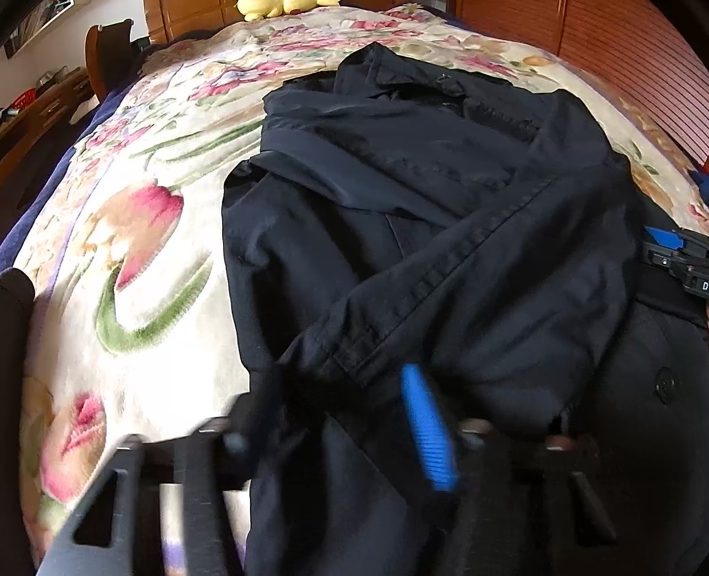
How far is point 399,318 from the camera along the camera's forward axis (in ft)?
0.406

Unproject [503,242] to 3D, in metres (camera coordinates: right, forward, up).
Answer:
(0.075, 0.135, 0.023)

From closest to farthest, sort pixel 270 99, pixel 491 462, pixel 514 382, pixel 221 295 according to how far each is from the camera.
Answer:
pixel 491 462, pixel 514 382, pixel 221 295, pixel 270 99

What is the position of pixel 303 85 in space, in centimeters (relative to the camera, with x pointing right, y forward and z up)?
(-6.0, 29.8, 24.9)

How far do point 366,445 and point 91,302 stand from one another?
0.749ft

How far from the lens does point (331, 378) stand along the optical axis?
0.388 ft

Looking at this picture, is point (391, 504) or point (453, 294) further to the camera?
point (453, 294)

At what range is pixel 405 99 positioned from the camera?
0.974ft

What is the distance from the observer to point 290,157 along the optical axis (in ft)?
0.654

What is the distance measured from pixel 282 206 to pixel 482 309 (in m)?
0.128

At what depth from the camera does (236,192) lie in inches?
7.60

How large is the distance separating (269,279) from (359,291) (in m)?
0.049

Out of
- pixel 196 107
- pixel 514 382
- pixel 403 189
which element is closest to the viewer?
pixel 514 382

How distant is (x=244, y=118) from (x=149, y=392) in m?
0.325

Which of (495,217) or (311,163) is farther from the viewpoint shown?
(311,163)

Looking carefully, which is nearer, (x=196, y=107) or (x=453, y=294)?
(x=453, y=294)

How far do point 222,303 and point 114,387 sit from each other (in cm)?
9.4

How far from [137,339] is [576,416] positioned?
252 millimetres

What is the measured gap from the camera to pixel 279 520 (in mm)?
91

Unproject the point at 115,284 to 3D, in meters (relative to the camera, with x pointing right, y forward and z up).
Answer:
(-0.185, 0.174, 0.004)

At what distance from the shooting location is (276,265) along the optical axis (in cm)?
15.2

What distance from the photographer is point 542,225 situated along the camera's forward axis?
136mm

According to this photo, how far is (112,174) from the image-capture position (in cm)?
28.0
